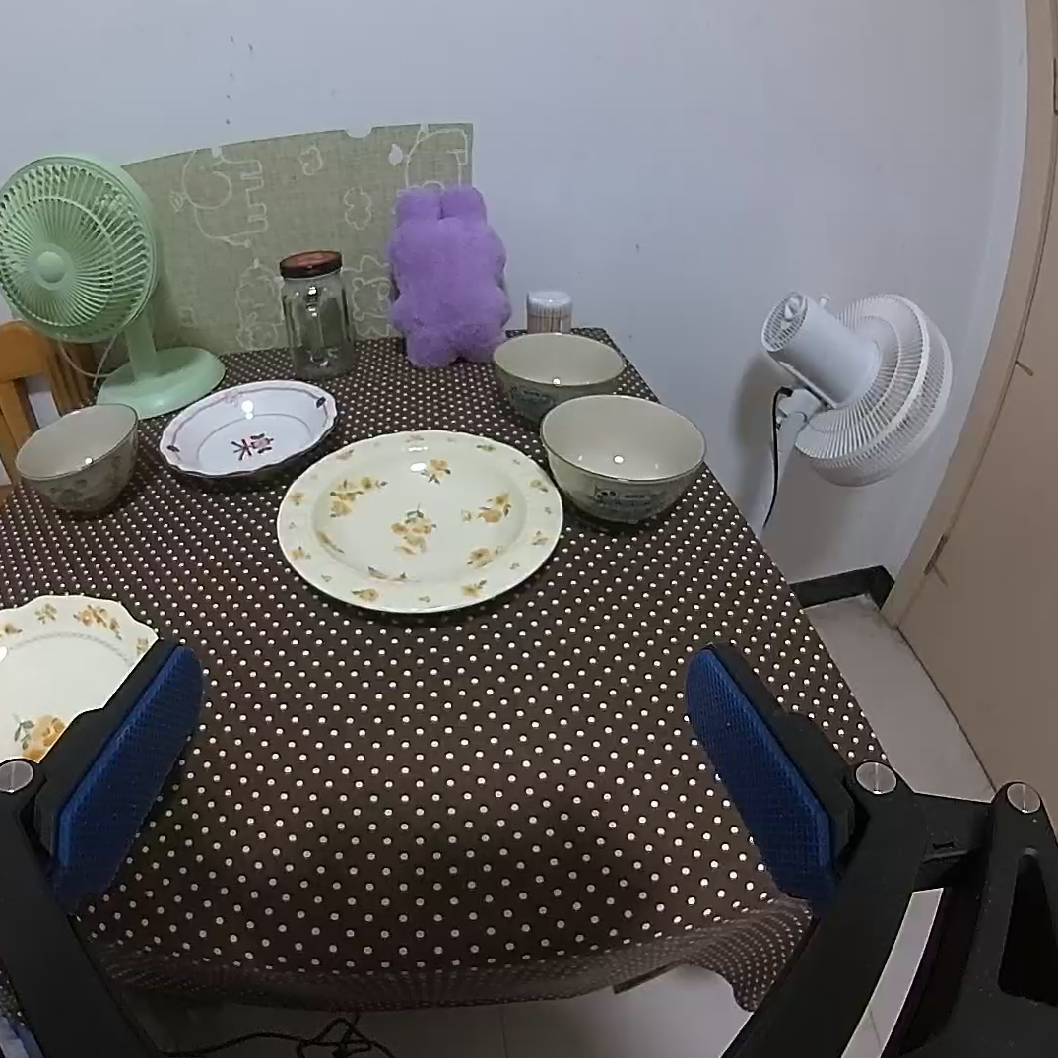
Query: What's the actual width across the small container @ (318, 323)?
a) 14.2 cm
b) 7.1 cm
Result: b
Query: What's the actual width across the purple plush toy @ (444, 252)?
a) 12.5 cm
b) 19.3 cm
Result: a
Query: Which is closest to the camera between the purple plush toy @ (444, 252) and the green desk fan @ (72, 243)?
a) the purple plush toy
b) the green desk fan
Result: b
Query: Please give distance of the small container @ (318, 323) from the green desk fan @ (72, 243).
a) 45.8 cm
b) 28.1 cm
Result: b
